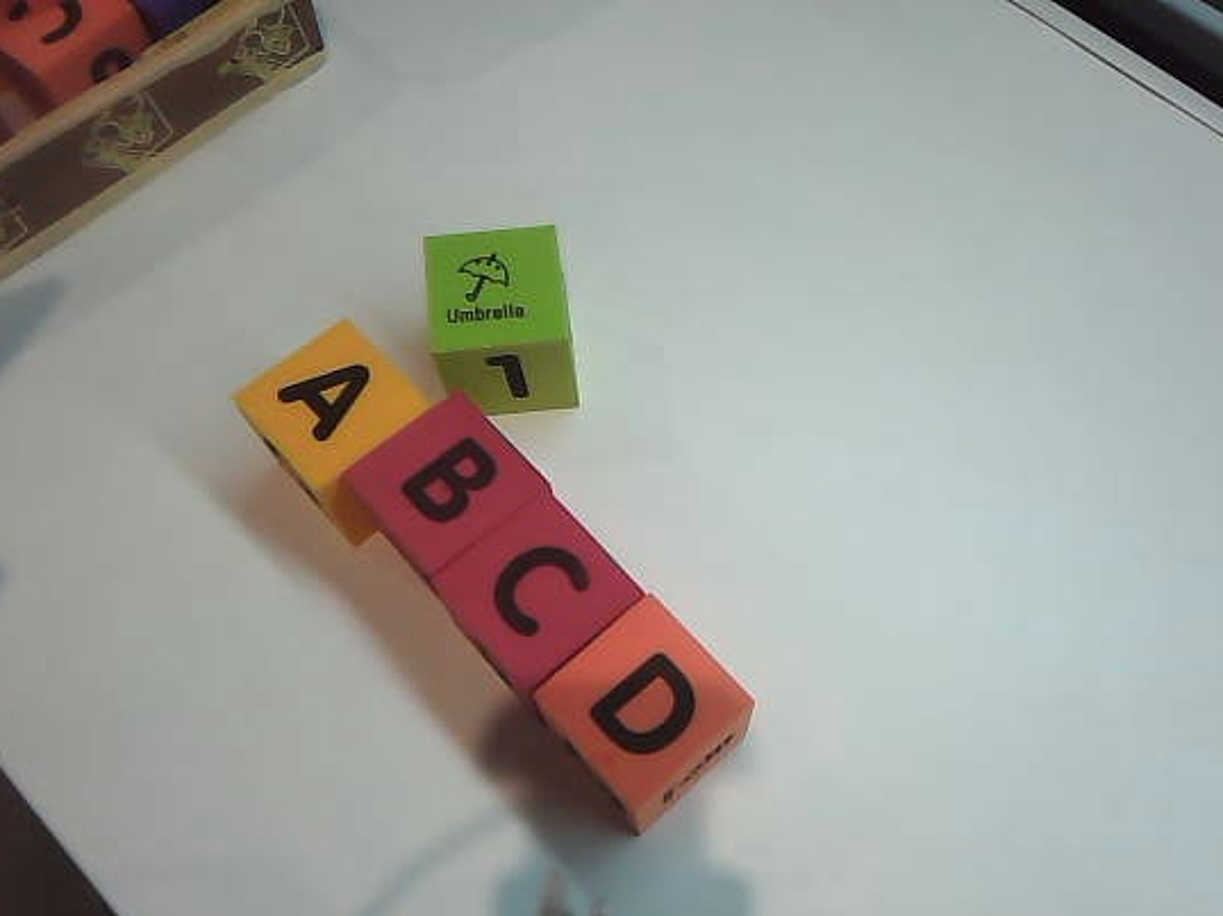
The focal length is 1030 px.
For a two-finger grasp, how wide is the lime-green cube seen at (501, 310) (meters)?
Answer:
About 0.051 meters.
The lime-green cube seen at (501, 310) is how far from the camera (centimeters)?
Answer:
About 38.1 centimeters.
